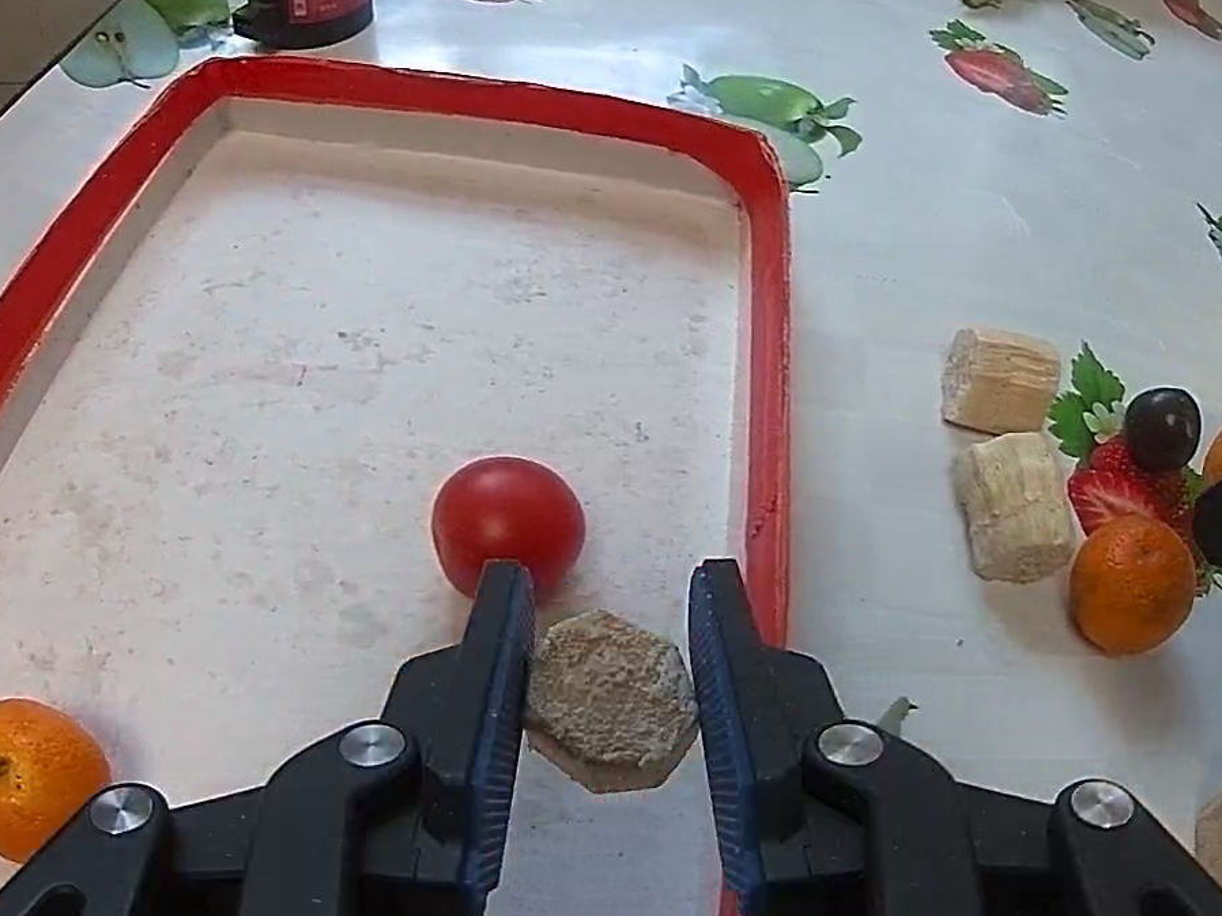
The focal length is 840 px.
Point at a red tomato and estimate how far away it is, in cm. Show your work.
Location: (508, 521)
Edges: (429, 521), (585, 534)
Apparent span = √((585 - 429)² + (534 - 521)²) = 157 px
Actual span ≈ 3.3 cm
Distance from the camera = focal length × actual span / apparent span = 840 × 3.3 / 157 = 17.7 cm
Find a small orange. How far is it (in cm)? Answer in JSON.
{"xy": [27, 777], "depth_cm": 11.3}
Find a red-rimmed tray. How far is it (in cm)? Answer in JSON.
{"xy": [773, 321], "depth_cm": 21.5}
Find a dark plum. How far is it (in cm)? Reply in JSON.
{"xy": [1164, 426], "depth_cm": 21.8}
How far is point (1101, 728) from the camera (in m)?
0.17
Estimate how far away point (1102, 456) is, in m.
0.23
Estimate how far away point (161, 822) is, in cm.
6.5
